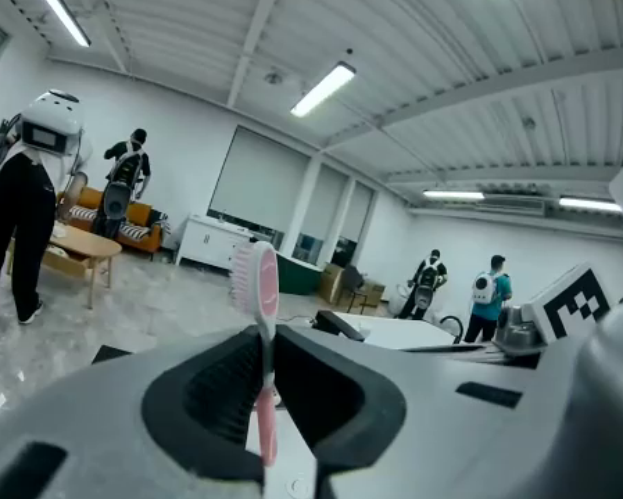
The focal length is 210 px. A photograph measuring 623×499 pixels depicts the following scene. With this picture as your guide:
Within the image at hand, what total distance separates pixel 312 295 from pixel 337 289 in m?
0.469

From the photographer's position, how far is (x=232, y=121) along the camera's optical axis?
3.011 m

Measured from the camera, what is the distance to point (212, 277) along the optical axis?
110.93 inches

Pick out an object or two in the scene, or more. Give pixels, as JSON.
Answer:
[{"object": "pink toothbrush", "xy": [267, 284]}]

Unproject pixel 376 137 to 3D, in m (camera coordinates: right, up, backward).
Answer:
(1.085, 1.715, -3.044)

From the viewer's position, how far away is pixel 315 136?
353.9cm

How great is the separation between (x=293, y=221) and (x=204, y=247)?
1774mm

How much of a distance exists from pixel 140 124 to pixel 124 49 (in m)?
1.214

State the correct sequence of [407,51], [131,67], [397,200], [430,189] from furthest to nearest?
[397,200]
[430,189]
[131,67]
[407,51]

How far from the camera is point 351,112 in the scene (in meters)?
2.597

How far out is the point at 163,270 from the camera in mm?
2229

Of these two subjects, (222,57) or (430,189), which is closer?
(222,57)

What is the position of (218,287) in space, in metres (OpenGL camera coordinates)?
(-1.205, -0.531, -2.576)

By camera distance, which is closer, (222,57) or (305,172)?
(222,57)

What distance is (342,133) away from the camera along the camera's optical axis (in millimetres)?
3240

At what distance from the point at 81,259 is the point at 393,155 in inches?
170.56

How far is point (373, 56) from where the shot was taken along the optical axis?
150.7cm

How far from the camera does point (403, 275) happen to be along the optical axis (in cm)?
522.0
